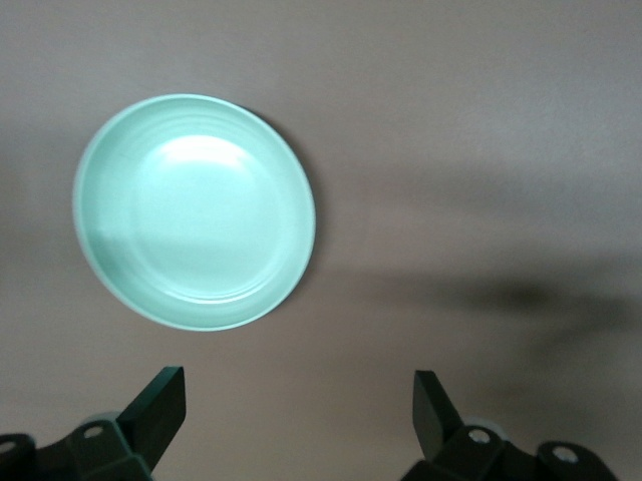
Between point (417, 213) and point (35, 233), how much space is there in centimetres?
34.7

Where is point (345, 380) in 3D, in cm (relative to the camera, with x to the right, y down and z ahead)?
(2.1, 13.5, 38.6)

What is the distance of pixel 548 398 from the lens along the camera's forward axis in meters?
0.39

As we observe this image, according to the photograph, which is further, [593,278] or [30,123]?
[593,278]

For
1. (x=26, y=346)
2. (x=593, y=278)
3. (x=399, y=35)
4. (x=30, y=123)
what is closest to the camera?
(x=399, y=35)

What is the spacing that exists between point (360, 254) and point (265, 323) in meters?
0.11

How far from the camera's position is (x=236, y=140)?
12.70 inches

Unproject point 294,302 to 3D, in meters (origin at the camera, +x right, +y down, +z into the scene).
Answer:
(-0.028, 0.054, 0.365)

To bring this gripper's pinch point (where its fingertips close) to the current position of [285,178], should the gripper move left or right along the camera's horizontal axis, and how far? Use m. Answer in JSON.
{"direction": "left", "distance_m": 0.022}

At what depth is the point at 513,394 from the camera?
38.7 cm

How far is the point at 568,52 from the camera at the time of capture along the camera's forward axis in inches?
12.02

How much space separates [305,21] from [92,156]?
201 millimetres

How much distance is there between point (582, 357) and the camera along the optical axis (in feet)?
1.23

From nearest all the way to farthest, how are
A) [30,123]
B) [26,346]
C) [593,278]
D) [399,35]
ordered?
[399,35] < [30,123] < [593,278] < [26,346]

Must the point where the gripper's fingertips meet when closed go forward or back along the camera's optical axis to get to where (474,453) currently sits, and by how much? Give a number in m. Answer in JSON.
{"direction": "back", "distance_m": 0.067}

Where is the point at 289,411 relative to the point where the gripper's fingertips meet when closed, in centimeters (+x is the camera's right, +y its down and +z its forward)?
(-2.5, 10.8, 23.2)

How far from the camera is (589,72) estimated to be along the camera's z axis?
309 millimetres

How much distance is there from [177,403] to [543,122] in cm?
33.5

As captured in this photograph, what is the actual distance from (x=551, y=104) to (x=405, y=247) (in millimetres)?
166

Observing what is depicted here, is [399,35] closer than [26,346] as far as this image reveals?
Yes

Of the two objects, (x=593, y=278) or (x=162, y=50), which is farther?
(x=593, y=278)

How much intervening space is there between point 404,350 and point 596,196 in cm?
21.8

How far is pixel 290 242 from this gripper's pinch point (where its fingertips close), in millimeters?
185

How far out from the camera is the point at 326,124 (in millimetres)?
323

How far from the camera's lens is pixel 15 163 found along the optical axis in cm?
33.6

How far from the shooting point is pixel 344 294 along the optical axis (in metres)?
0.36

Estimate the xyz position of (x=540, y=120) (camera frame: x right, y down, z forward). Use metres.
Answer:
(0.179, -0.103, 0.319)
